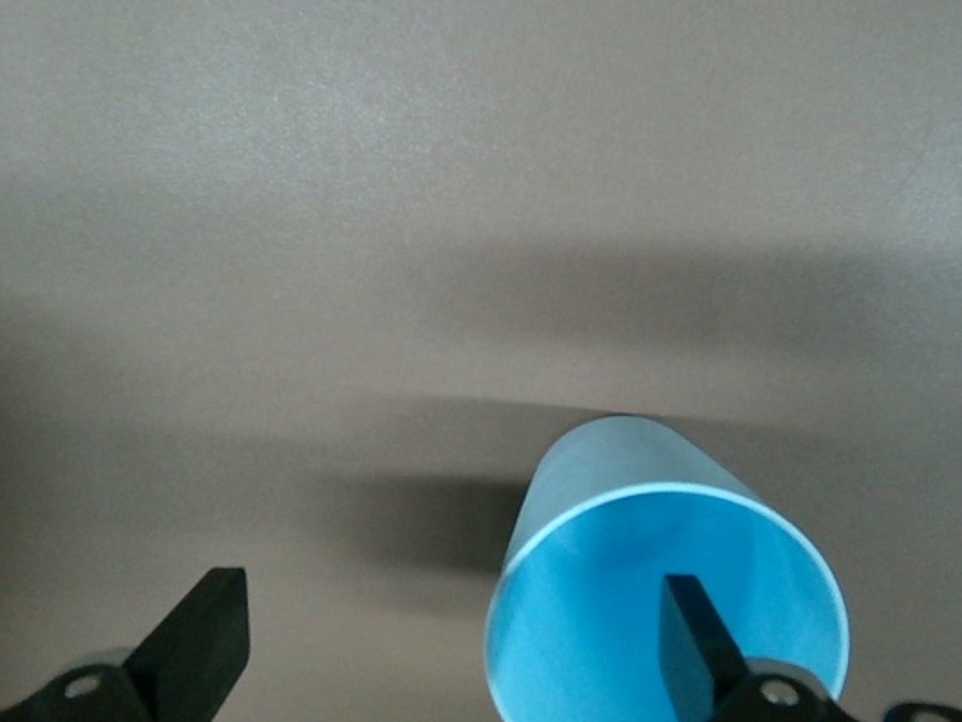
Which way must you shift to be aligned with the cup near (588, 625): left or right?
Right.
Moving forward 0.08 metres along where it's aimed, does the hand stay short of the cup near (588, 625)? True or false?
False.
